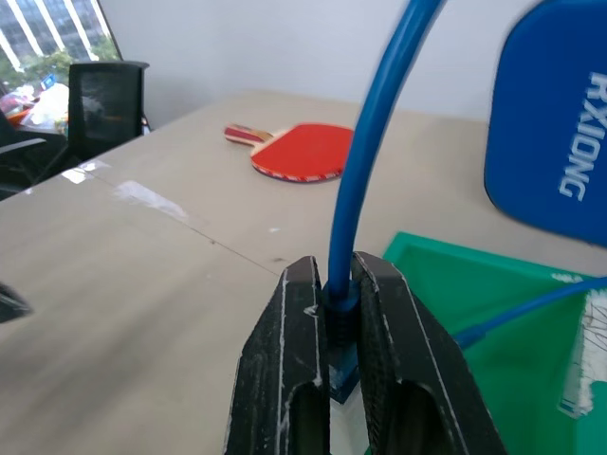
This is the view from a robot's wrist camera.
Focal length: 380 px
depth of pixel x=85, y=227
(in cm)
47.0 cm
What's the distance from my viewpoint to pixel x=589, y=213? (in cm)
30.4 cm
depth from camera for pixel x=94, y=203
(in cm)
51.7 cm
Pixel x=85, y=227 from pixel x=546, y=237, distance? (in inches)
20.1 in
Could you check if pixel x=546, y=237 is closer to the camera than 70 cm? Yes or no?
yes
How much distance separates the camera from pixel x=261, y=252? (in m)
0.380 m
